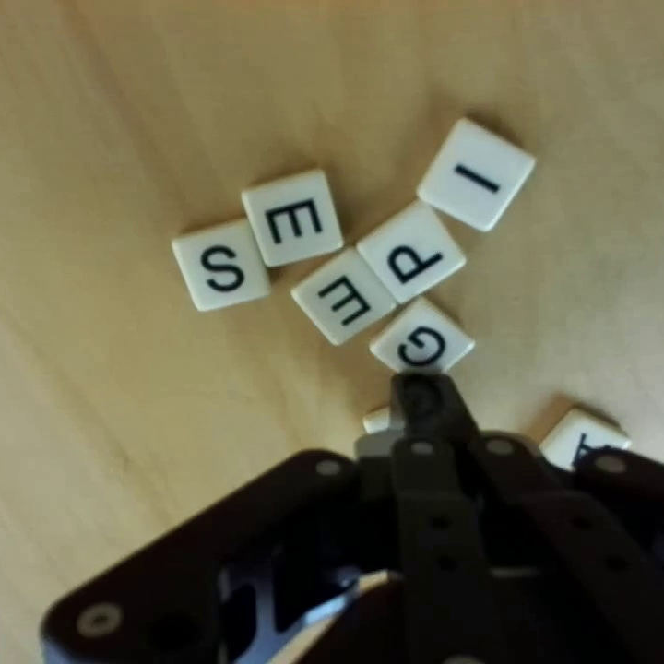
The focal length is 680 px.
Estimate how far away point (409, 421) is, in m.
0.14
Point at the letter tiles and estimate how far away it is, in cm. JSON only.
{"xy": [366, 280], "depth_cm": 15.6}
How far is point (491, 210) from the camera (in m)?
0.15
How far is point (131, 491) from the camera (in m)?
0.19
